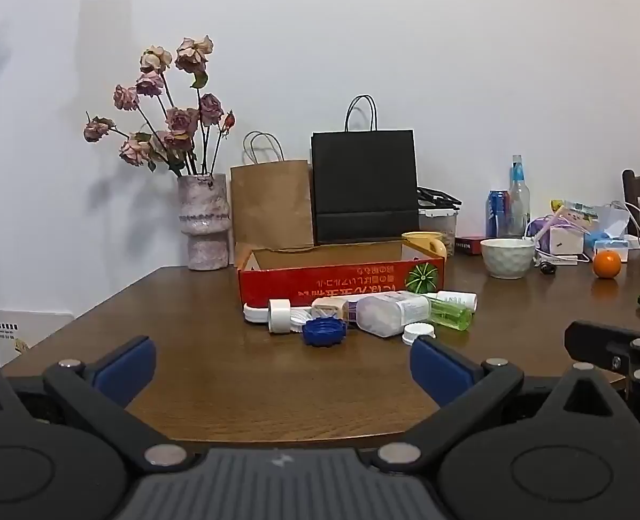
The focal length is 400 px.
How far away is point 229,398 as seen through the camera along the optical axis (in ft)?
1.19

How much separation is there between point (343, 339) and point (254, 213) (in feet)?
1.92

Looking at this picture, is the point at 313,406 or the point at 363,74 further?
the point at 363,74

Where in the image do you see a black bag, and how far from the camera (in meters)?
(364, 186), 0.956 meters

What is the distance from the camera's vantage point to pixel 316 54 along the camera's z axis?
99.5 cm

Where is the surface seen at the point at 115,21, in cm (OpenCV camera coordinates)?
(-61.3, -72.9, 94.3)

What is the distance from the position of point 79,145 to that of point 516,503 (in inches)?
50.22

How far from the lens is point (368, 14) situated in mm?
977

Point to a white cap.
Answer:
[418, 331]

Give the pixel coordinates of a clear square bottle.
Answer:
(391, 312)

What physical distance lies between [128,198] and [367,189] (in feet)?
2.21

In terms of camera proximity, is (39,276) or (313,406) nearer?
(313,406)

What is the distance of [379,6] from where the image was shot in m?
0.97

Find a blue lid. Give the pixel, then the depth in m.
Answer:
(325, 330), 0.482 m

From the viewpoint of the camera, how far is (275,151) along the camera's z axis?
1039 mm

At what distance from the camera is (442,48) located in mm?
1000

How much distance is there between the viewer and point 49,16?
36.11 inches

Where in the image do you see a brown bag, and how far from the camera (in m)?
[271,199], 1.000 m

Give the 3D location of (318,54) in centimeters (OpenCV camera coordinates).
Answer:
(0.4, -56.0, 99.5)

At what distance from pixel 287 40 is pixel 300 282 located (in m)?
0.74

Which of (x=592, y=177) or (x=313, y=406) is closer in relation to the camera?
(x=313, y=406)

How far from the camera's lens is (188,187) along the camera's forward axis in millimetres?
929

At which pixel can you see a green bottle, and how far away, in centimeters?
(449,313), 50.7 centimeters
